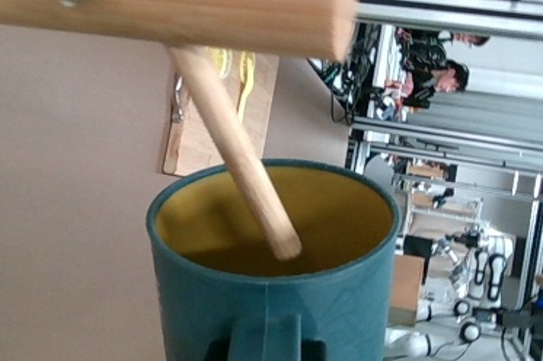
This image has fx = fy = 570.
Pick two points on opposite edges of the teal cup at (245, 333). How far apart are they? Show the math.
Physical span ≈ 6.4 cm
Edges: (165, 345), (386, 313)
Apparent span = √((386 - 165)² + (345 - 313)²) = 223 px
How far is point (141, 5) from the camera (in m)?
0.127
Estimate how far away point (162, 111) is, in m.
0.655
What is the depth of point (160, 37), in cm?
13.5
